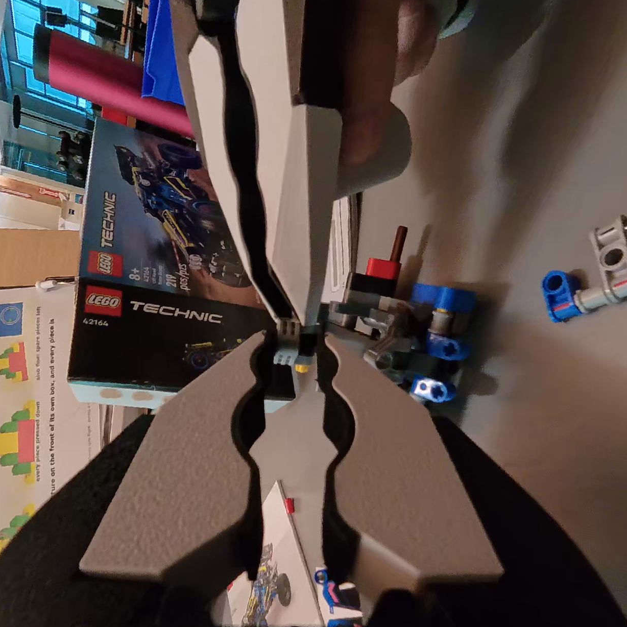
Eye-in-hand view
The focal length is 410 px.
The distance from the camera to the grey table at (x=598, y=102) is 14.7 cm.
The distance from the camera to the spot at (x=202, y=136) is 16.7 cm.
The distance from the camera to the spot at (x=506, y=278) is 16.0 cm.
The distance from the camera to the spot at (x=126, y=482) is 7.3 cm.
